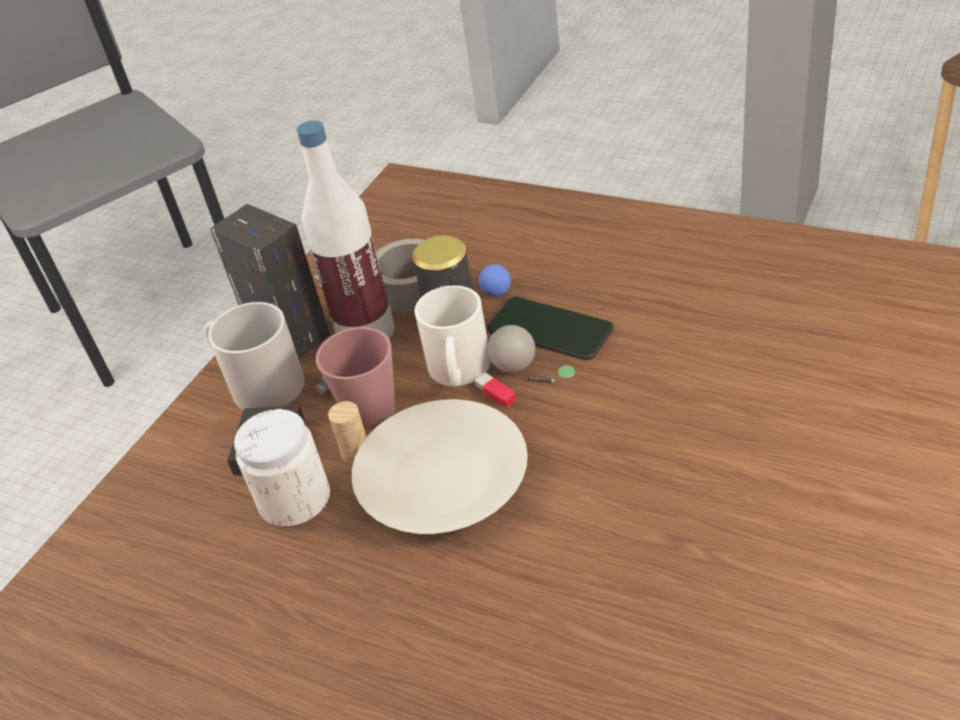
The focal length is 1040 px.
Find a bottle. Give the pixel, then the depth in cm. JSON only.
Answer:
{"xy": [341, 241], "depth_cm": 121.4}

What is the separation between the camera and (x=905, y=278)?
50.84 inches

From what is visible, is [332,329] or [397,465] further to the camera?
[332,329]

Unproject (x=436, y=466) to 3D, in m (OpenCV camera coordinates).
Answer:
(-0.048, 0.118, 1.159)

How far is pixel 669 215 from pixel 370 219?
0.436m

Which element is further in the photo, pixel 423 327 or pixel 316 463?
pixel 423 327

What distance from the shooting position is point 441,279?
124.6 centimetres

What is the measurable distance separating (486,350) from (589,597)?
35.7cm

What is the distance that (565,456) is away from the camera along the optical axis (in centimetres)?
115.0

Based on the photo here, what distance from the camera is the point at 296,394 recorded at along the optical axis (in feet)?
4.193

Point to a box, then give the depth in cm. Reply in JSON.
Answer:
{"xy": [272, 271], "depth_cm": 123.8}

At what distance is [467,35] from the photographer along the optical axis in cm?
291.7

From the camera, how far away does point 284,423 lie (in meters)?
1.092

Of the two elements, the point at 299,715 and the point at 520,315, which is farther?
the point at 520,315

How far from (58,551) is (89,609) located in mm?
99

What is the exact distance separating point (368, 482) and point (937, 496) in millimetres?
588

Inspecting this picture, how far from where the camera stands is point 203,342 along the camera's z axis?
251.1cm

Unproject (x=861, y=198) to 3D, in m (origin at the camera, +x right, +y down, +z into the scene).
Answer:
(0.946, -0.400, 2.585)

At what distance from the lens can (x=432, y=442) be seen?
3.895 ft
